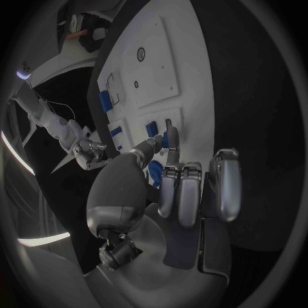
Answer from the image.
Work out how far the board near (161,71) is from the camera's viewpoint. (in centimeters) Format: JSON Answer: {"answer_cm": 11.2}
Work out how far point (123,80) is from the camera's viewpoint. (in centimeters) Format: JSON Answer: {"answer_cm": 18.4}
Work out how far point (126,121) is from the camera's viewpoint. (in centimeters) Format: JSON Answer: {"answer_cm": 24.9}
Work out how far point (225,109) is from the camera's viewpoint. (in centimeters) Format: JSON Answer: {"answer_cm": 9.1}
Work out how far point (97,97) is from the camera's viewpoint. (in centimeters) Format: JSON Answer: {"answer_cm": 35.4}
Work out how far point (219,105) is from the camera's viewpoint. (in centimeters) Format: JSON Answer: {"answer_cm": 9.4}
